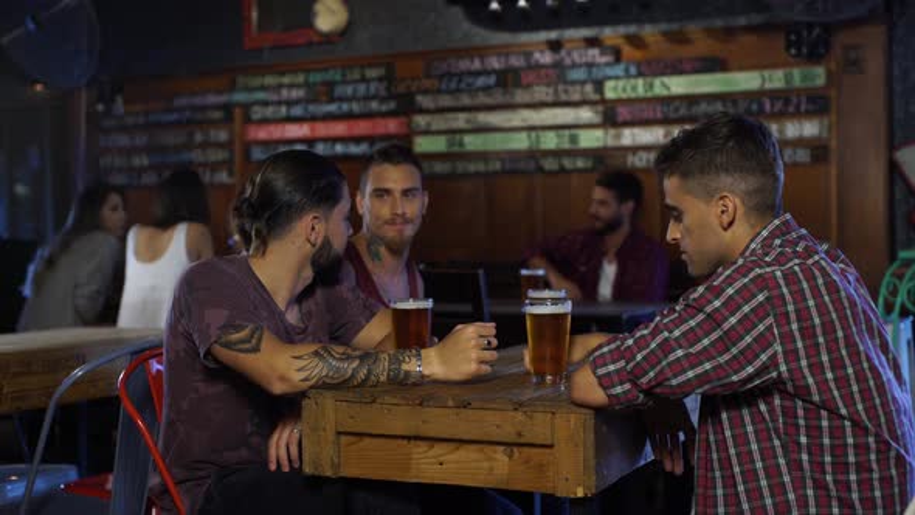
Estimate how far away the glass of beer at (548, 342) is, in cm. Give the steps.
Opposite edges: (547, 289), (547, 384)
Physical size ≈ 18.6 cm
Apparent size = 384 − 289 = 95 px
Focal length ≈ 1110 px
Depth = focal length × physical size / apparent size = 1110 × 18.6 / 95 = 217.3 cm
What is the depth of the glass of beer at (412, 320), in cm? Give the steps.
Opposite edges: (412, 298), (412, 348)
Physical size ≈ 10.8 cm
Apparent size = 348 − 298 = 50 px
Depth = focal length × physical size / apparent size = 1110 × 10.8 / 50 = 239.8 cm
